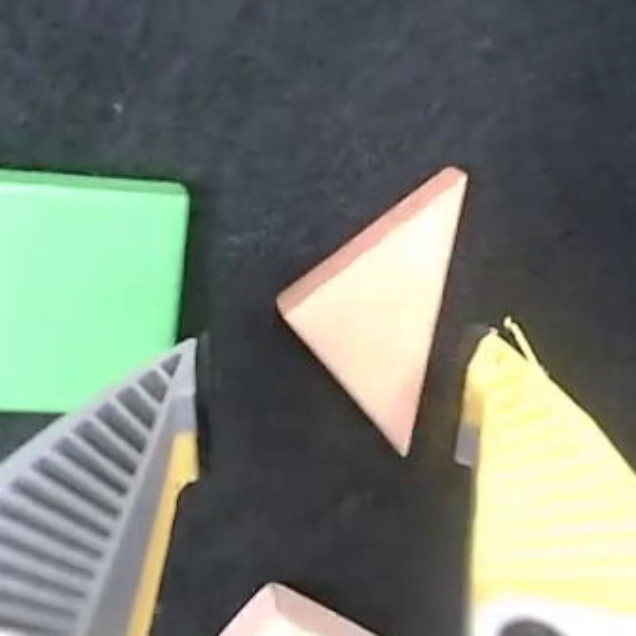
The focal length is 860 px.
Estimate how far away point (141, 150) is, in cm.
12.8
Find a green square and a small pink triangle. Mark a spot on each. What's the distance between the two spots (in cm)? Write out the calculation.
Green square: at (57, 289), depth ~ 12.9 cm
Small pink triangle: at (388, 300), depth ~ 13.9 cm
Difference in the image plane ~ 5.1 cm
Depth difference = 13.9 - 12.9 = 1.0 cm
Total distance = sqrt(difference in the image plane**2 + depth difference**2) = sqrt(5.1**2 + 1.0**2) = 5.2 cm
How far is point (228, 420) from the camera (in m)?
0.143
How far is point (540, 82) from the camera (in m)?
0.131
